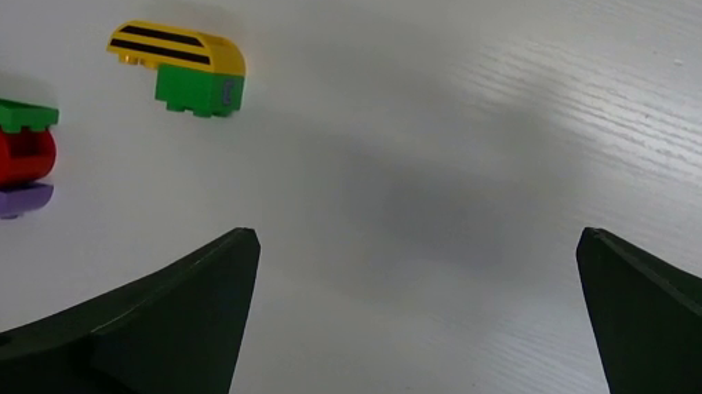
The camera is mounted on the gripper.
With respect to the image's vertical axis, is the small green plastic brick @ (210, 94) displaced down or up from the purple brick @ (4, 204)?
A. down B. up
B.
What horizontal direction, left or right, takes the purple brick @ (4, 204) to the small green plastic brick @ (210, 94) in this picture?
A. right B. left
A.
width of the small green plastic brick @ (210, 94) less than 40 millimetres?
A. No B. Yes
B.
